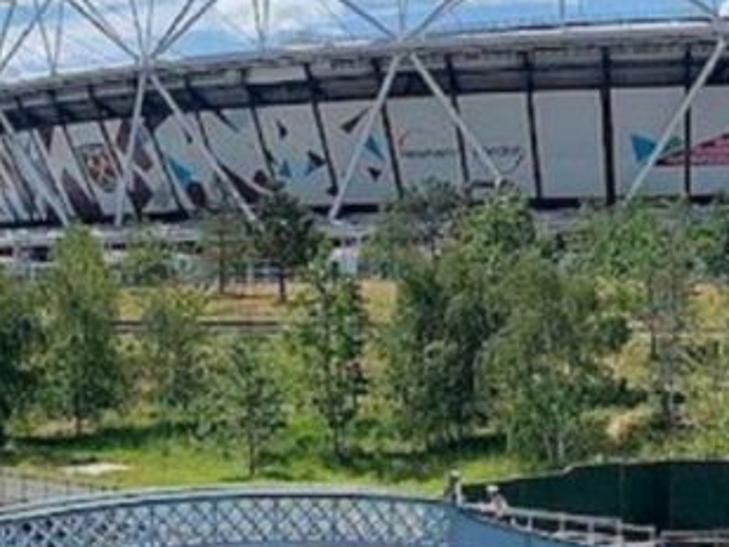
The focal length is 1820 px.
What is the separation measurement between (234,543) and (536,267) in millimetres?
12791

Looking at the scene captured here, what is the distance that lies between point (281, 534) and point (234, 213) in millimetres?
42212

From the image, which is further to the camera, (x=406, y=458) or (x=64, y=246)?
(x=64, y=246)

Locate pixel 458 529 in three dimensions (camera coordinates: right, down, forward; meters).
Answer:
(1.31, 3.55, 25.63)

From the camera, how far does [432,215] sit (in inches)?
2504

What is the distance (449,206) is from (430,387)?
95.0ft

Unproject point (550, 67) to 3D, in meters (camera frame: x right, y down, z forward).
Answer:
(7.18, -7.94, 69.82)

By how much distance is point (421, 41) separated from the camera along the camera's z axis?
227 ft

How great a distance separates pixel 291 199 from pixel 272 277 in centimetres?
316

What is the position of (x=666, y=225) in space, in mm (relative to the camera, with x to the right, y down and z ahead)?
(7741, -1242, 46713)

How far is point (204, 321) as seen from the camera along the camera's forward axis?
4710cm

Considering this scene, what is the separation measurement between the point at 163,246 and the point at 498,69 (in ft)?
53.7

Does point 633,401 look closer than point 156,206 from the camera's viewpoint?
Yes

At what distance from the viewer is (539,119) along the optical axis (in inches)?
2822

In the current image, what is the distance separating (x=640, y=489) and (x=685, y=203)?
118 ft

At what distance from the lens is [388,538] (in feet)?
85.5

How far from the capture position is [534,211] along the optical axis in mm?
70781

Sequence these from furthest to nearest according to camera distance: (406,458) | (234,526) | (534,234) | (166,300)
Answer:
(534,234)
(166,300)
(406,458)
(234,526)

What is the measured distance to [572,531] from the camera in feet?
90.9

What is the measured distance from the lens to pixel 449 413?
36.6m

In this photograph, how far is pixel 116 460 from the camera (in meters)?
38.8

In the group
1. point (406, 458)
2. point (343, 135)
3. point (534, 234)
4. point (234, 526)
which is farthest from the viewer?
point (343, 135)

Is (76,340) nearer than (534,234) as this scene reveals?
Yes
